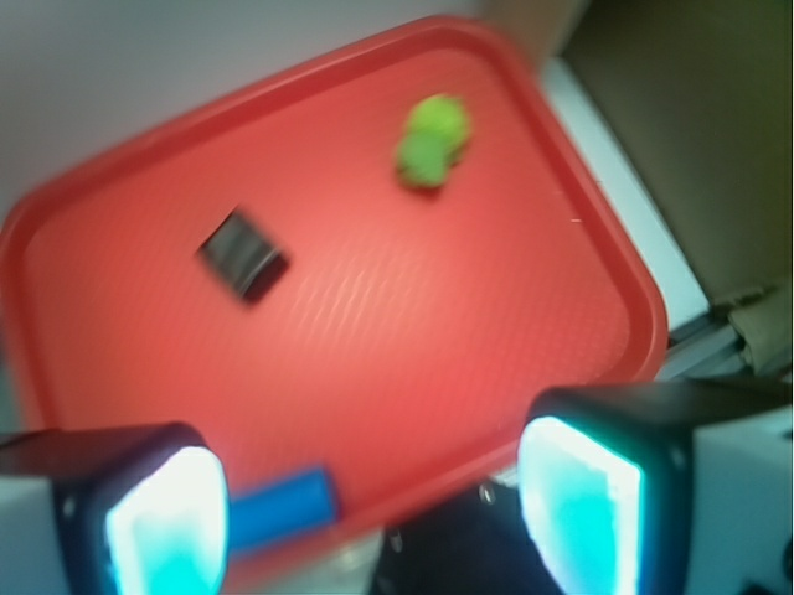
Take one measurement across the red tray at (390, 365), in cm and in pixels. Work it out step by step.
Actual size ≈ 30.7 cm
Opposite edges: (215, 102), (418, 508)
Size in pixels = √((418 - 215)² + (508 - 102)²) = 454 px
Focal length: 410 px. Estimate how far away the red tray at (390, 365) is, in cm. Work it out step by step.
Depth = focal length · actual size / size in pixels = 410 · 30.7 / 454 = 27.7 cm
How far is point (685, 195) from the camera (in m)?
0.264
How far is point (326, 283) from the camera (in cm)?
27.8
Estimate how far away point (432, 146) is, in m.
0.262
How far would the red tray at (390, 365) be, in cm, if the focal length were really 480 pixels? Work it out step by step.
Depth = focal length · actual size / size in pixels = 480 · 30.7 / 454 = 32.5 cm
